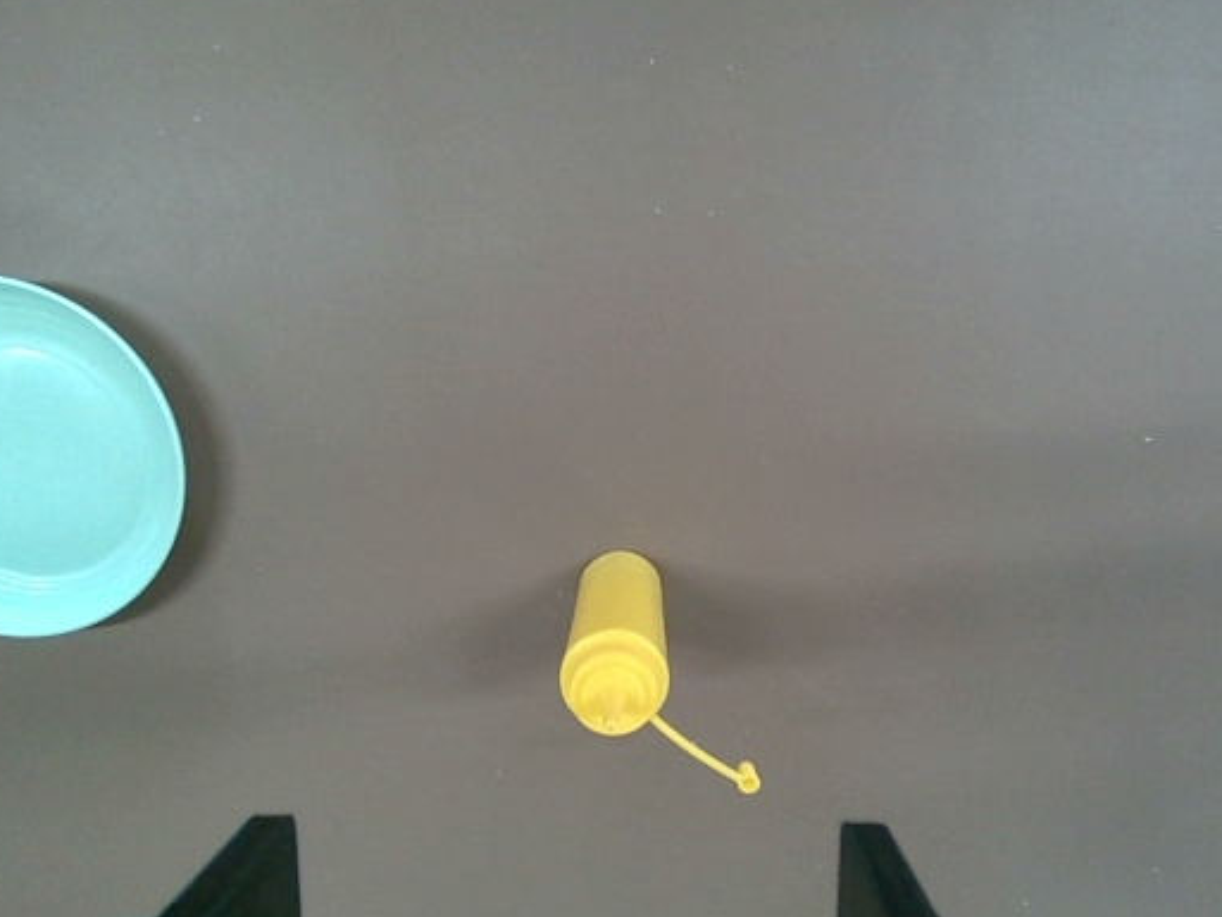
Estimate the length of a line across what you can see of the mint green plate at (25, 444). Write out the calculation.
Actual size ≈ 19.5 cm
Edges: (27, 284), (27, 634)
Apparent size = 634 − 284 = 350 px
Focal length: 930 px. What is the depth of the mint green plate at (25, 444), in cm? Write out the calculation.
Distance from the camera = focal length × actual size / apparent size = 930 × 19.5 / 350 = 51.8 cm
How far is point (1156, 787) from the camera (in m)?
0.569
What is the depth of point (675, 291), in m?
0.495
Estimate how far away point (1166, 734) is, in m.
0.560
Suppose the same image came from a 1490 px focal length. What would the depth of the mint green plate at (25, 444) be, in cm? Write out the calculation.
Distance from the camera = focal length × actual size / apparent size = 1490 × 19.5 / 350 = 83.0 cm
